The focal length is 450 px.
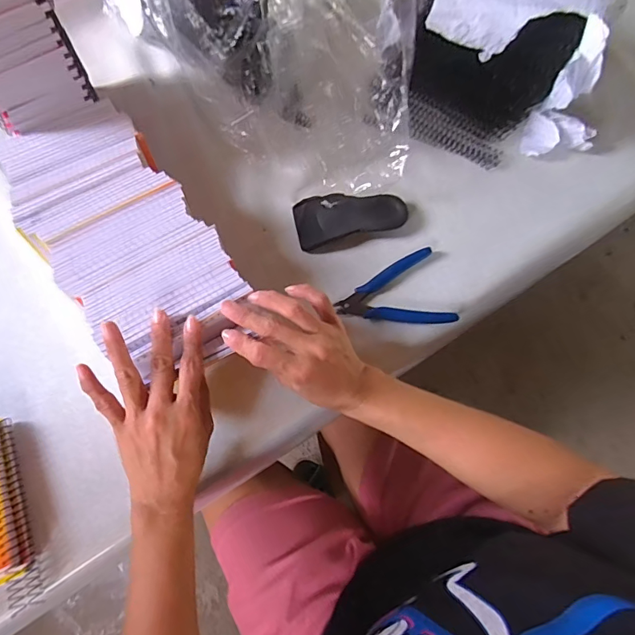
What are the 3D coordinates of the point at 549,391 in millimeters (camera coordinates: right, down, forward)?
(624, 203, 1282)

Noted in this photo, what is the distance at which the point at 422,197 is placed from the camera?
0.517 meters

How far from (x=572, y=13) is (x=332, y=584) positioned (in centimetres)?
63.5

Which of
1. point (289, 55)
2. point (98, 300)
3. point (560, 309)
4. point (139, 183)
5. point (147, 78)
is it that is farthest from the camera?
point (560, 309)

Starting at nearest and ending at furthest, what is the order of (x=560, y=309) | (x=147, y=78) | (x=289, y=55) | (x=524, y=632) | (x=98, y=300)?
1. (x=524, y=632)
2. (x=98, y=300)
3. (x=289, y=55)
4. (x=147, y=78)
5. (x=560, y=309)

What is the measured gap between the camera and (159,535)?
32.9 cm

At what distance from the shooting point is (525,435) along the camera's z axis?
0.375 m

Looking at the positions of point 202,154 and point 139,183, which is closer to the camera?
point 139,183

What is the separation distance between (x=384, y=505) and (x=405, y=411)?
19.8 cm

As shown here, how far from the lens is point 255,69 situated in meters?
0.439

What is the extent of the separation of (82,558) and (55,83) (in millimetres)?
438

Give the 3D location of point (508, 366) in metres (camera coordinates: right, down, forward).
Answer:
(0.521, 0.137, 1.296)

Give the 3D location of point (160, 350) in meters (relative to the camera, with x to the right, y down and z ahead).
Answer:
(-0.126, 0.027, 0.352)

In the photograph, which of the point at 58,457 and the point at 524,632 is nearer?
the point at 524,632

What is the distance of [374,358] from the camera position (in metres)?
0.457

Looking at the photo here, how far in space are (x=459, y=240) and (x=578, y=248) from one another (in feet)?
0.463

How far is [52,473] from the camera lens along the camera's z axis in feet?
1.289

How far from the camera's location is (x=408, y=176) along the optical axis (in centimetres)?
52.7

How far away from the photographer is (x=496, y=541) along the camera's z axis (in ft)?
1.086

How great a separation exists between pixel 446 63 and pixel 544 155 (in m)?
0.161

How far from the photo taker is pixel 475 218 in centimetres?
50.9

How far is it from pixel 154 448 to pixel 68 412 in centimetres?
14.3

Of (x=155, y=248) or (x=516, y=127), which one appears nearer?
(x=155, y=248)
